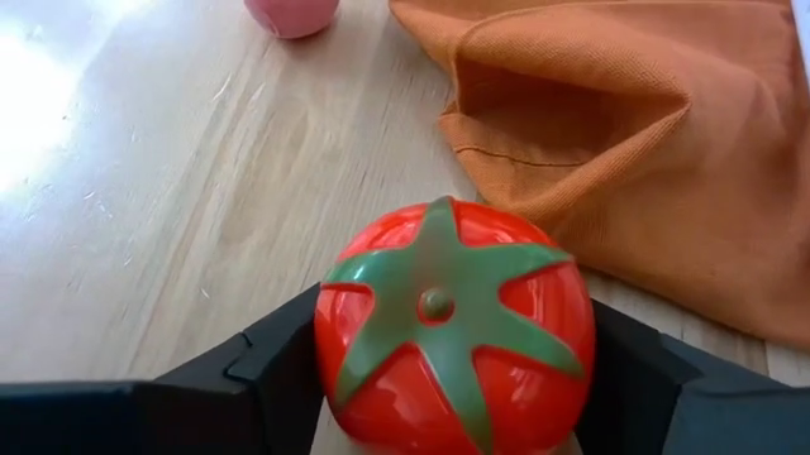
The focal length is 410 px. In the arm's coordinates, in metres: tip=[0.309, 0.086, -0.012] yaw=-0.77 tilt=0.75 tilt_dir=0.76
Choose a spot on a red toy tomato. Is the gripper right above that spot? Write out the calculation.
Red toy tomato: pixel (453, 316)
Spot straight below the gripper: (445, 302)
Offset right in the picture ≈ -0.003 m
Offset up in the picture ≈ -0.011 m
Picture right, in the arm's axes = (cos(yaw), sin(yaw)) = (cos(-0.77), sin(-0.77)) = (0.718, -0.696)
Picture up, in the arm's axes = (-sin(yaw), cos(yaw)) = (0.696, 0.718)
Move = offset right × picture right + offset up × picture up = -0.003 × (0.718, -0.696) + (-0.011) × (0.696, 0.718) = (-0.010, -0.006) m
Goal = tip + move = (0.309, 0.086) + (-0.010, -0.006) = (0.299, 0.080) m
Length of the move = √((-0.010)² + (-0.006)²) = 0.012 m
Lined up (within 0.02 m)? 0.012 < 0.02, so yes
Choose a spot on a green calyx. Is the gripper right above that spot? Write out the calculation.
Green calyx: pixel (443, 276)
Spot straight below the gripper: (445, 302)
Offset right in the picture ≈ -0.004 m
Offset up in the picture ≈ -0.004 m
Picture right, in the arm's axes = (cos(yaw), sin(yaw)) = (cos(-0.77), sin(-0.77)) = (0.718, -0.696)
Picture up, in the arm's axes = (-sin(yaw), cos(yaw)) = (0.696, 0.718)
Move = offset right × picture right + offset up × picture up = -0.004 × (0.718, -0.696) + (-0.004) × (0.696, 0.718) = (-0.006, 0.000) m
Goal = tip + move = (0.309, 0.086) + (-0.006, 0.000) = (0.303, 0.086) m
Length of the move = √((-0.006)² + 0.000²) = 0.006 m
Lined up (within 0.02 m)? 0.006 < 0.02, so yes
